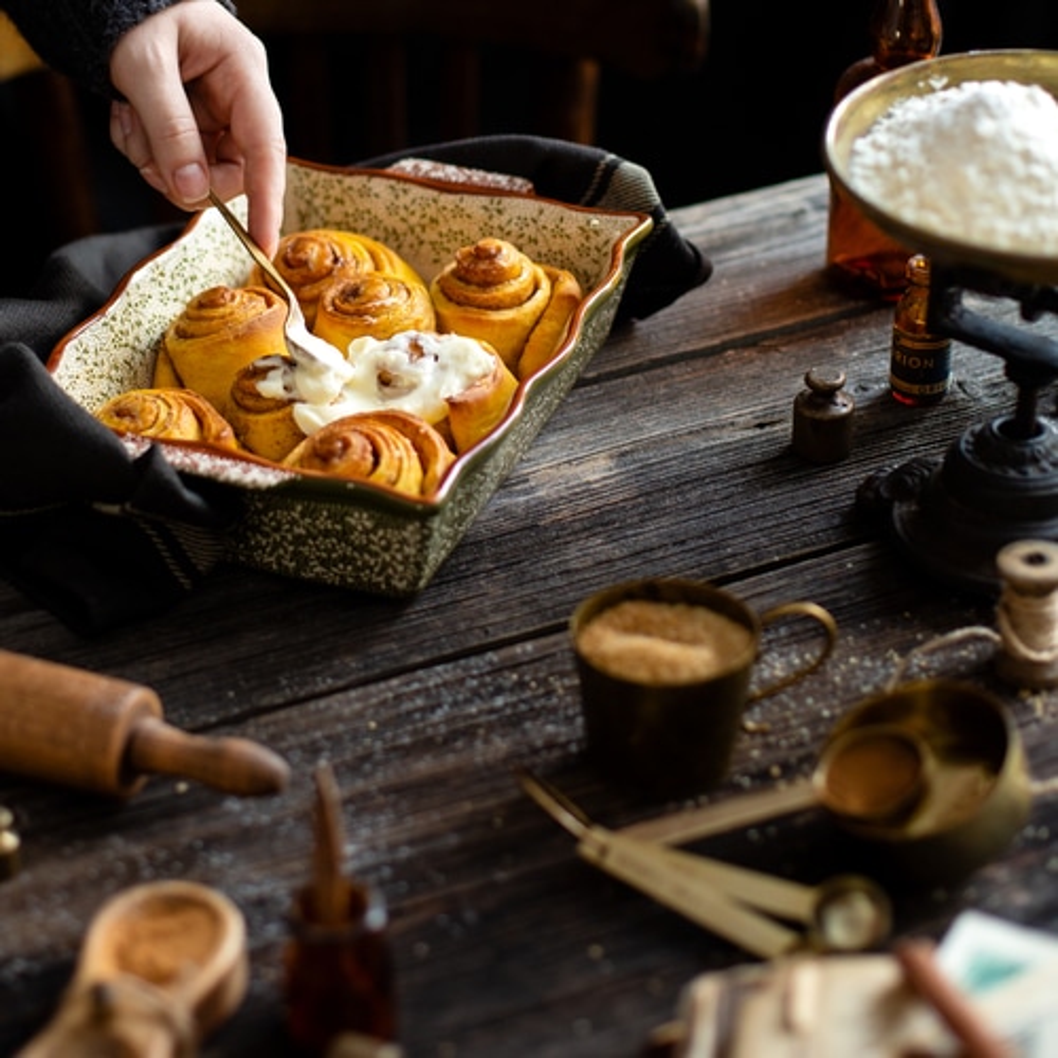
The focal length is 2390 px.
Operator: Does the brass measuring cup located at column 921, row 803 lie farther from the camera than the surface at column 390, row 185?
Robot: No.
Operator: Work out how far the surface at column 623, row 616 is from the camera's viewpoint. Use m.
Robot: Around 1.024 m.
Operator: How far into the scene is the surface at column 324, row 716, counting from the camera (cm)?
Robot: Around 106.7 cm.
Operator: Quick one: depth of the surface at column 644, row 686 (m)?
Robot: Around 0.974 m.
